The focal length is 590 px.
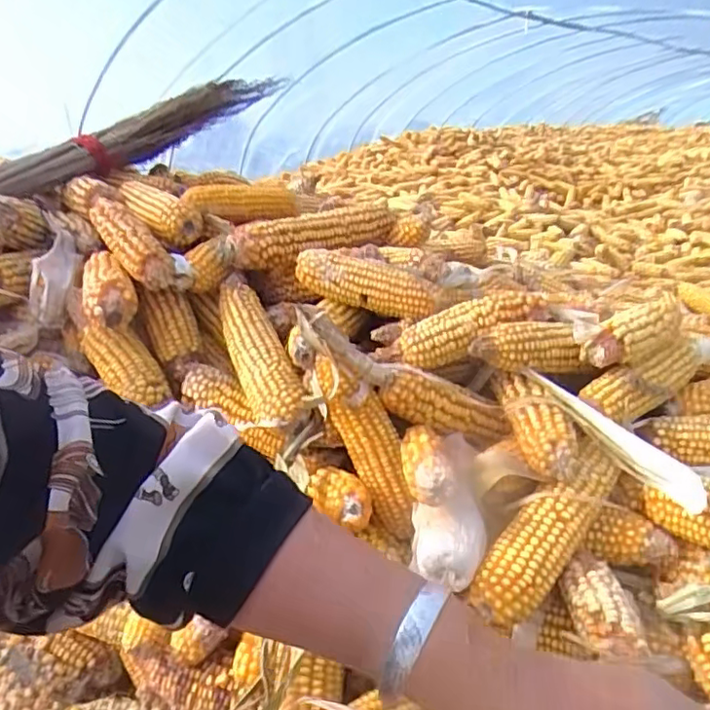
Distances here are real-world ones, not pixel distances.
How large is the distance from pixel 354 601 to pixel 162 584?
9.1cm

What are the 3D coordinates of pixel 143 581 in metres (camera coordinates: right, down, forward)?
(-0.098, 0.105, 0.277)

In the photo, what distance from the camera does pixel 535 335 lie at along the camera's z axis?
1.665ft

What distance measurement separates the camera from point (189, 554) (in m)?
0.274

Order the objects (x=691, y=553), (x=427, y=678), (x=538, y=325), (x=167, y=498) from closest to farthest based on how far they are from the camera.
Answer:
(x=427, y=678), (x=167, y=498), (x=691, y=553), (x=538, y=325)

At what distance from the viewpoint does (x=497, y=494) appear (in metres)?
0.460

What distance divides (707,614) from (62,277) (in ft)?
2.034

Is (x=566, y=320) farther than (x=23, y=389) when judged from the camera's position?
Yes

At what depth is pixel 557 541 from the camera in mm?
421

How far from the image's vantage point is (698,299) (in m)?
1.198

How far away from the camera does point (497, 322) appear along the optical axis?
1.725ft

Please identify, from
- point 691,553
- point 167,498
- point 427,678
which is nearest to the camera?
point 427,678

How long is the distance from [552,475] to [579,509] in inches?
1.22

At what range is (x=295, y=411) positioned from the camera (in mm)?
514

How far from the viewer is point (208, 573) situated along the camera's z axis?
0.276 m

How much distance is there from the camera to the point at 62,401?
0.887ft

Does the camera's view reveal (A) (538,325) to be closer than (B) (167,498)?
No

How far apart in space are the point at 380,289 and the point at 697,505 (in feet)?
1.035

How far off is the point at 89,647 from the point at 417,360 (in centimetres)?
41.2

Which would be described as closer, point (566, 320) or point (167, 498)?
point (167, 498)

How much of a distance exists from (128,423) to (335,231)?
0.406m

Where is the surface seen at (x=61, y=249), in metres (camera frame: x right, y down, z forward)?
(-0.300, -0.108, 0.617)

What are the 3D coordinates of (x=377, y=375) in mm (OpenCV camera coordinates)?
(19, 17, 494)
